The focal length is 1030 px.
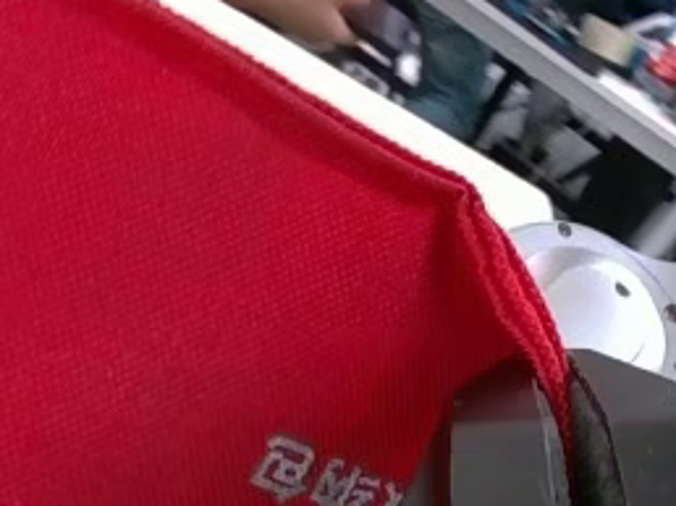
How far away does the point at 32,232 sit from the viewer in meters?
0.103

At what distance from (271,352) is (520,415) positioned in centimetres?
3.1

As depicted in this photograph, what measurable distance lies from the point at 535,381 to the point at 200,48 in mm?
43

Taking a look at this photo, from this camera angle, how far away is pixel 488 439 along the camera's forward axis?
2.96 inches

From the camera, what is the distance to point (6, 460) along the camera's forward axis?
0.355ft

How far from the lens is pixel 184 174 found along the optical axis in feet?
0.326

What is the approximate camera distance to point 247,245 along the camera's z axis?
100 millimetres

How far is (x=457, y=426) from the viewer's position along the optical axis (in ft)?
0.253

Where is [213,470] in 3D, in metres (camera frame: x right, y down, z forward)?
(-0.012, 0.022, 0.105)

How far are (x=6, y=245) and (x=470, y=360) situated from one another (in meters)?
0.046

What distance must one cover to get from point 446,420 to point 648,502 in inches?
0.70

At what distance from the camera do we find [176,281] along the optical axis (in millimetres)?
102

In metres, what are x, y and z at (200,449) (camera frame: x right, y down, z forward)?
(-0.013, 0.020, 0.105)

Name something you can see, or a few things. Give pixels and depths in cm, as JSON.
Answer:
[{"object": "red fabric first-aid pouch", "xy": [9, 391], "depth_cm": 10.7}]

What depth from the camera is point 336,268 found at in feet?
0.327
